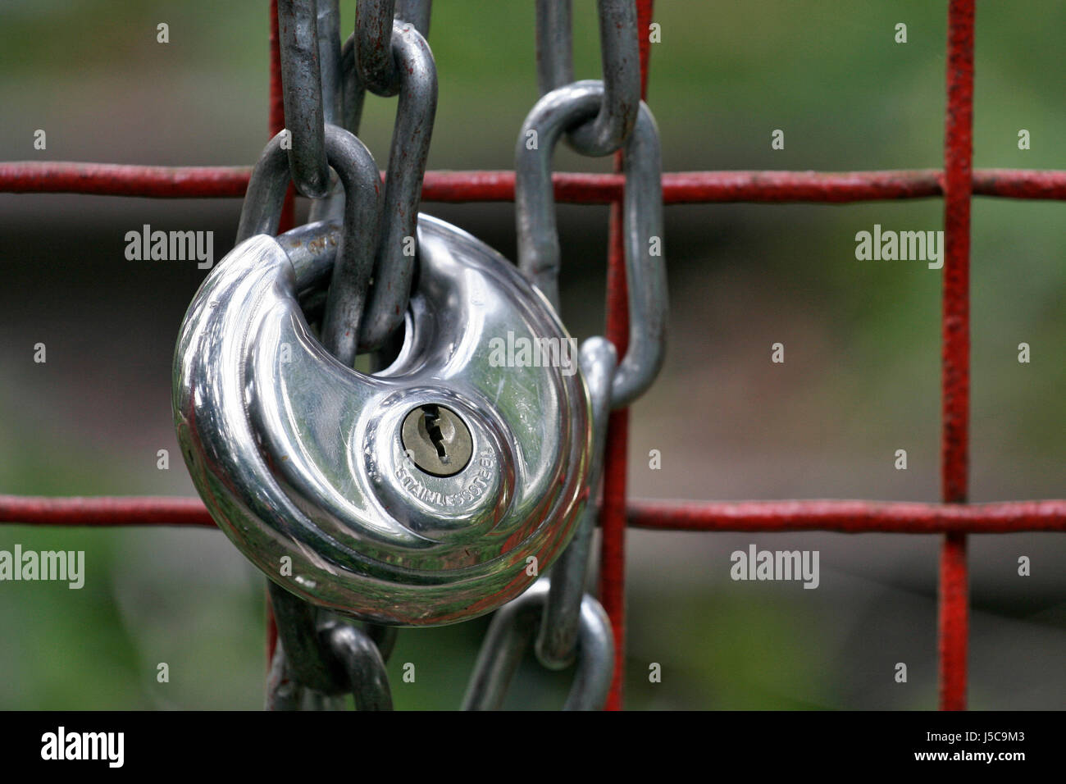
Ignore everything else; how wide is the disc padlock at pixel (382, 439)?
~6.9 cm

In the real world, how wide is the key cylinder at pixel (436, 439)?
~1.2 cm

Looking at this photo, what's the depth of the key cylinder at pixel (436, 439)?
~25.3 cm

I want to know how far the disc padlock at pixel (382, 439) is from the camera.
~25.0 cm

